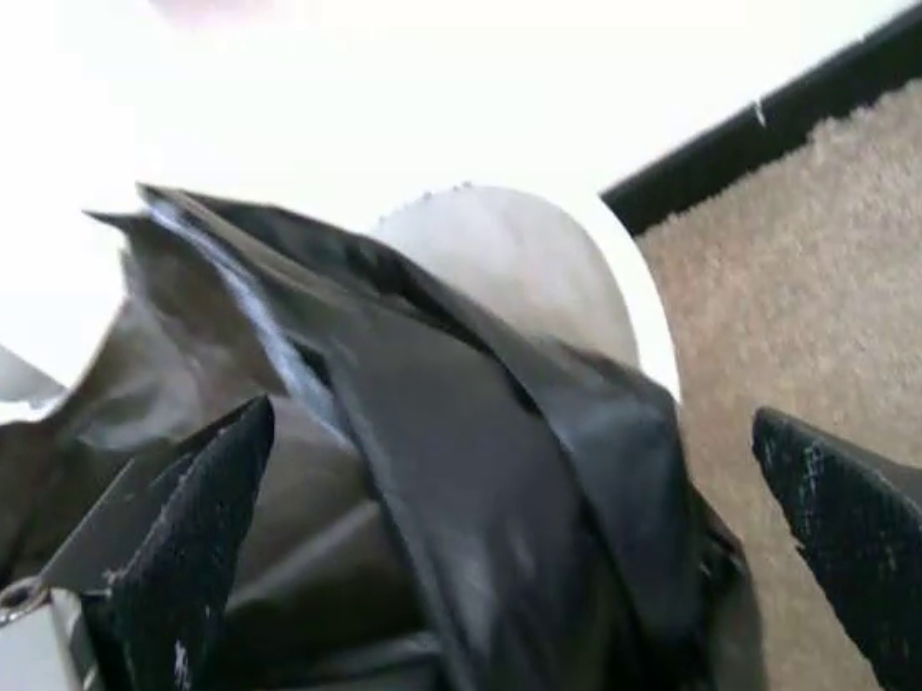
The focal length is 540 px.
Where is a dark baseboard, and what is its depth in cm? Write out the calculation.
Location: (849, 75)
Endpoints: (785, 85), (811, 129)
Span in the image = √((811 − 785)² + (129 − 85)²) = 51 px
Physical span ≈ 4.0 cm
Depth = focal length × physical span / span in the image = 540 × 4.0 / 51 = 42.4 cm
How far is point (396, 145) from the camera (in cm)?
47.1
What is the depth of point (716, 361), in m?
0.441
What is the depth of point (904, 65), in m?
0.416
